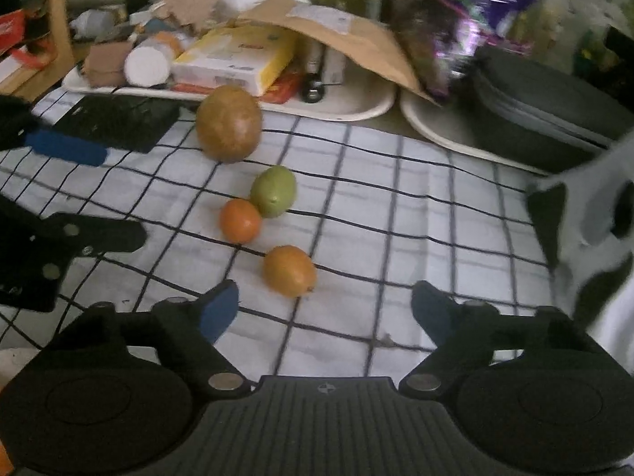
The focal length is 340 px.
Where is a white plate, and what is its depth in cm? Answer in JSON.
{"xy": [366, 96], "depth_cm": 32.5}
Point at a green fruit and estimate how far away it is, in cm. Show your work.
Location: (273, 192)
Edge pixels: (256, 206), (294, 176)
Size in the image = √((294 − 256)² + (206 − 176)²) = 48 px
Physical size ≈ 3.3 cm
Depth = focal length × physical size ÷ size in the image = 340 × 3.3 ÷ 48 = 23.4 cm
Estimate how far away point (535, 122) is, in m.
0.227
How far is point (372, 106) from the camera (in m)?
0.308
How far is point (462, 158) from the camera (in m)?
0.283
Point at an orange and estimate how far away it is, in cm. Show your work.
Location: (241, 220)
Edge pixels: (240, 199), (240, 243)
Size in the image = 243 − 199 = 44 px
Physical size ≈ 2.8 cm
Depth = focal length × physical size ÷ size in the image = 340 × 2.8 ÷ 44 = 21.6 cm
